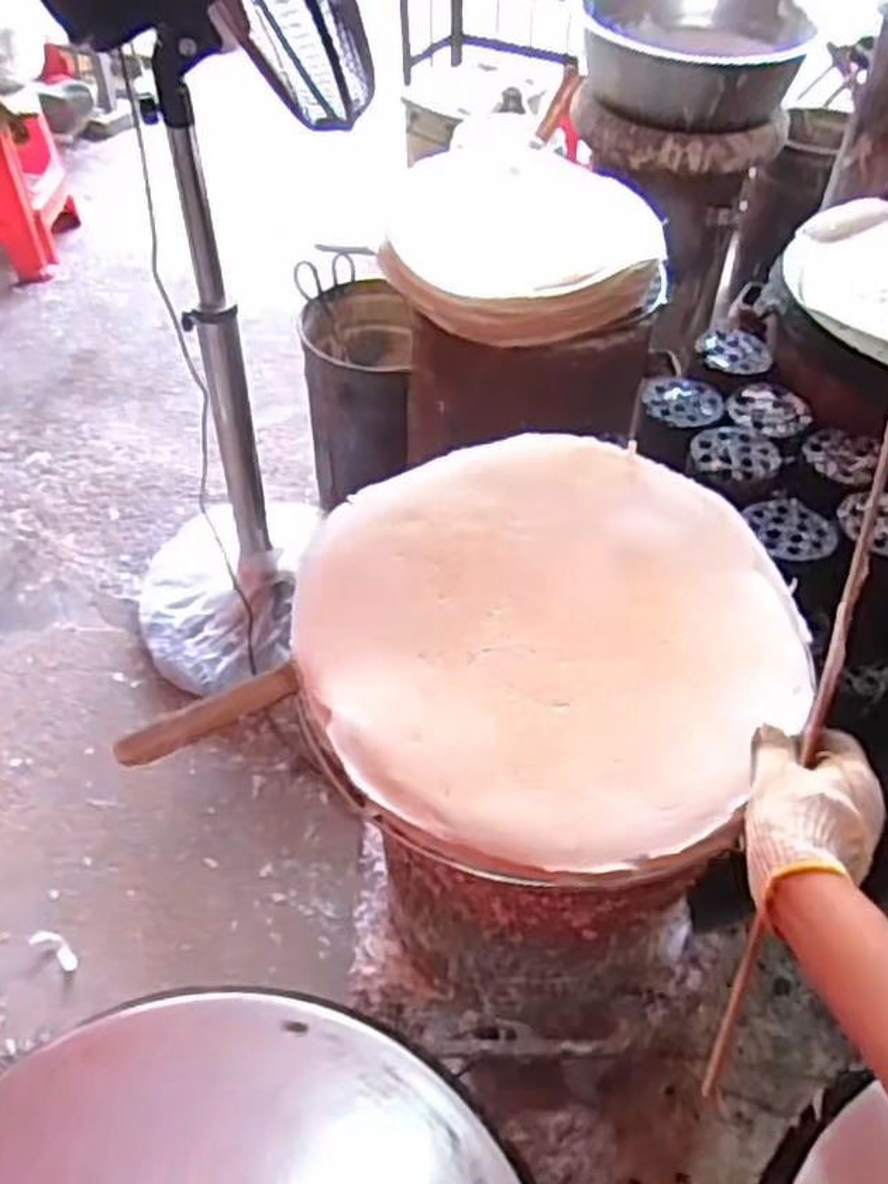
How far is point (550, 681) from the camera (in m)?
0.67
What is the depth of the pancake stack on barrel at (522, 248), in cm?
134.6
